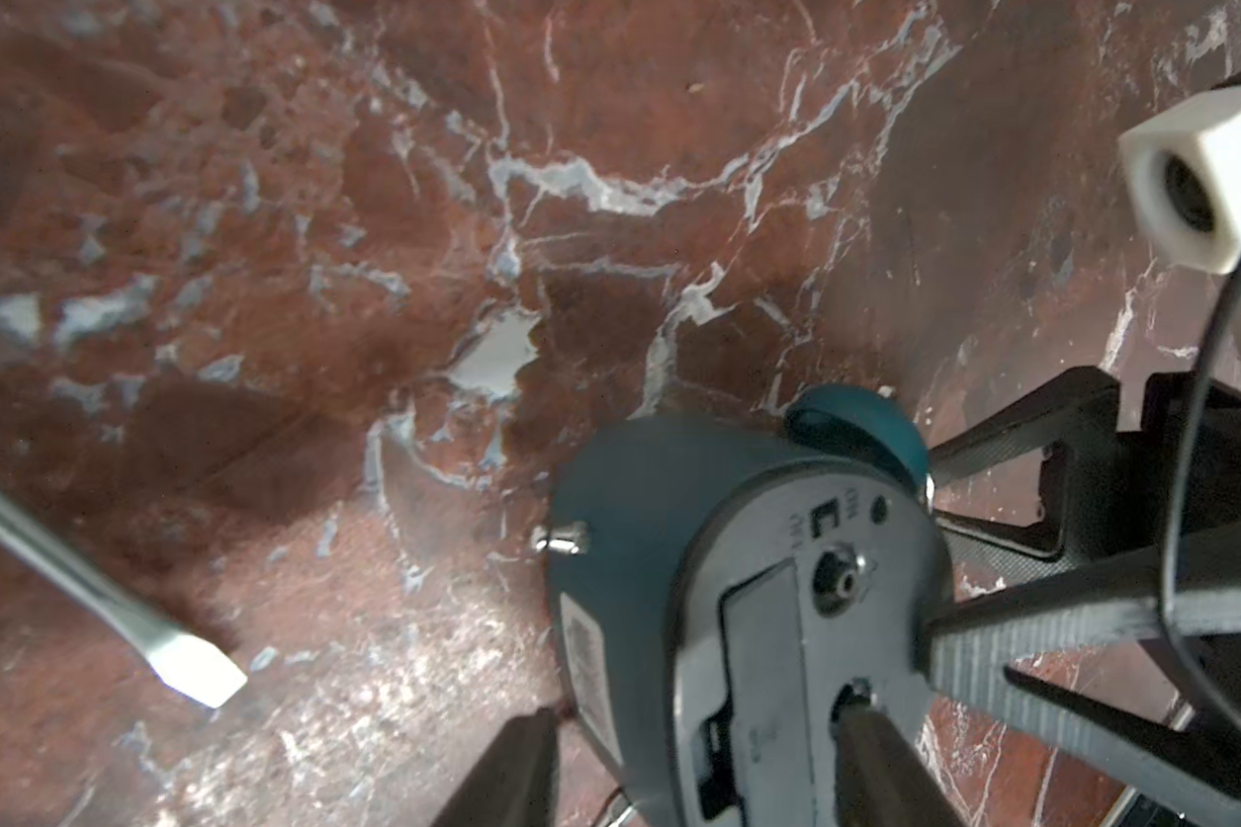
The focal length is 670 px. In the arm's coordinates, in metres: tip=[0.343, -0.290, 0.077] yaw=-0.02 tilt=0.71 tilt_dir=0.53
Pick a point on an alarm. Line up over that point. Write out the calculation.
Alarm: at (635, 522)
Spot straight below the gripper: (612, 669)
Offset right in the picture ≈ 0.009 m
Offset up in the picture ≈ 0.020 m
Picture right, in the arm's axes = (cos(yaw), sin(yaw)) = (cos(-0.02), sin(-0.02)) = (1.000, -0.020)
Picture up, in the arm's axes = (-sin(yaw), cos(yaw)) = (0.020, 1.000)
Move = offset right * picture right + offset up * picture up = 0.009 * (1.000, -0.020) + 0.020 * (0.020, 1.000) = (0.009, 0.020) m
Goal = tip + move = (0.343, -0.290) + (0.009, 0.020) = (0.352, -0.270) m
Length of the move = sqrt(0.009^2 + 0.020^2) = 0.022 m
Already lined up (within 0.02 m)? 0.022 >= 0.02, so no
